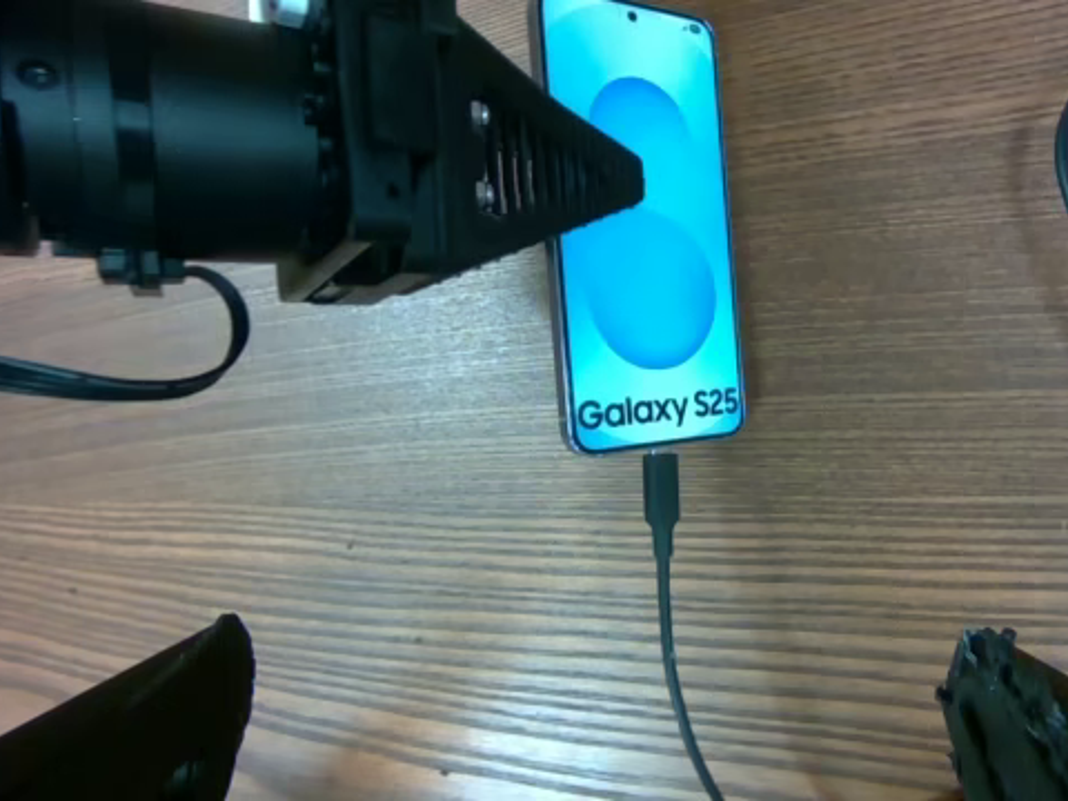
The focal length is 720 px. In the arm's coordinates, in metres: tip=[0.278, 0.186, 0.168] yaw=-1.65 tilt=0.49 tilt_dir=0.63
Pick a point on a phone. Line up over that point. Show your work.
Phone: pixel (624, 54)
Where the gripper would land: (764, 466)
Offset right in the image ≈ -0.043 m
Offset up in the image ≈ 0.138 m
Image right, in the arm's axes = (cos(yaw), sin(yaw)) = (cos(-1.65), sin(-1.65)) = (-0.079, -0.997)
Image up, in the arm's axes = (-sin(yaw), cos(yaw)) = (0.997, -0.079)
Move = offset right * image right + offset up * image up = -0.043 * (-0.079, -0.997) + 0.138 * (0.997, -0.079) = (0.141, 0.032) m
Goal = tip + move = (0.278, 0.186) + (0.141, 0.032) = (0.419, 0.218) m
Distance to move = sqrt(0.141^2 + 0.032^2) = 0.145 m
Lined up to begin with (within 0.02 m)? 0.145 >= 0.02, so no
